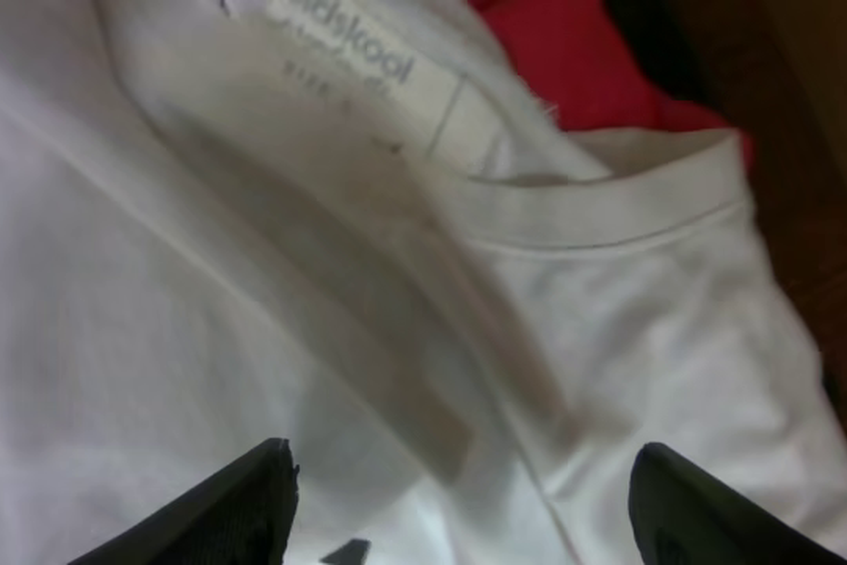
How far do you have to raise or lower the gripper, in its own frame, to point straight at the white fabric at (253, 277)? 2.5 cm up
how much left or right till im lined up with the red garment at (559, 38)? 2.6 cm to the right
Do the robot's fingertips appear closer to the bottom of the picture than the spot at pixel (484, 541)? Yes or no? no
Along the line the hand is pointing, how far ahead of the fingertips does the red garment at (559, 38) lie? 8.5 cm
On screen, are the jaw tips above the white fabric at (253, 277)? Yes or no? no
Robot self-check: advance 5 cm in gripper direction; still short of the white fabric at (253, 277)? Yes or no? no
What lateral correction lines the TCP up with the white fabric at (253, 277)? 4.7 cm to the left
